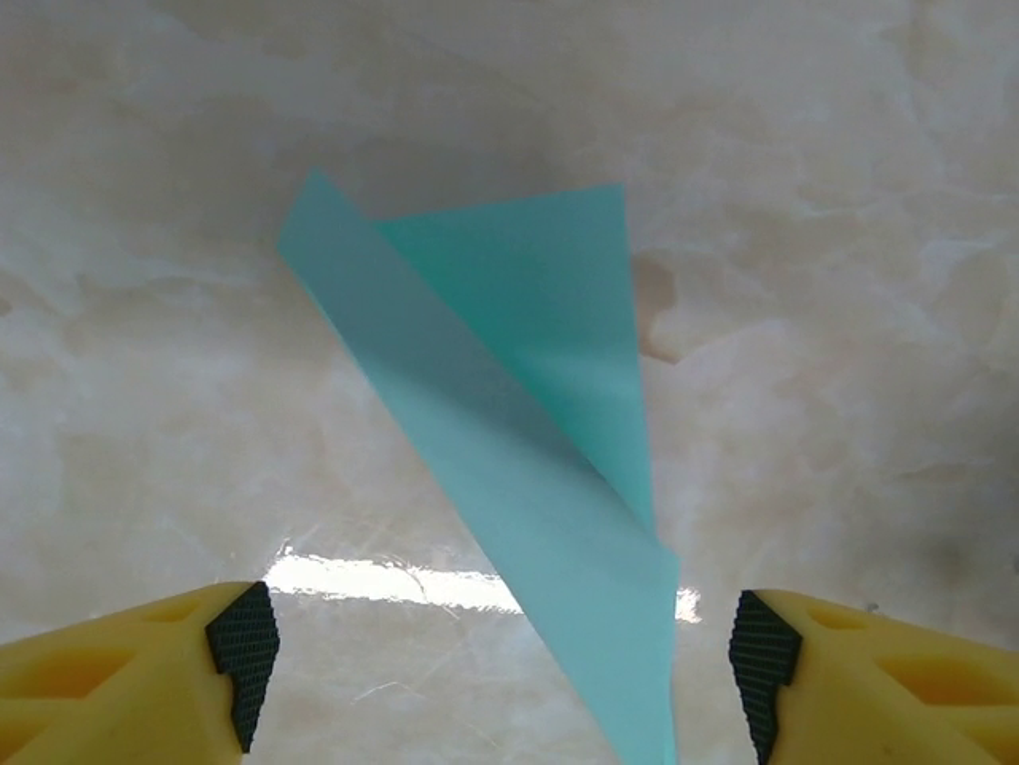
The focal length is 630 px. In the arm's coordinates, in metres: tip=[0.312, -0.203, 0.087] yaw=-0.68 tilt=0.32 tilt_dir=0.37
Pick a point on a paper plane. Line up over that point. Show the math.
Paper plane: pixel (510, 462)
Spot straight below the gripper: (458, 466)
Offset right in the image ~ 0.014 m
Offset up in the image ~ 0.001 m
Image right, in the arm's axes = (cos(yaw), sin(yaw)) = (cos(-0.68), sin(-0.68)) = (0.778, -0.629)
Image up, in the arm's axes = (-sin(yaw), cos(yaw)) = (0.629, 0.778)
Move = offset right * image right + offset up * image up = 0.014 * (0.778, -0.629) + 0.001 * (0.629, 0.778) = (0.012, -0.008) m
Goal = tip + move = (0.312, -0.203) + (0.012, -0.008) = (0.324, -0.211) m
Distance to move = sqrt(0.012**2 + (-0.008)**2) = 0.014 m
Lined up to begin with (within 0.02 m)? 0.014 < 0.02, so yes
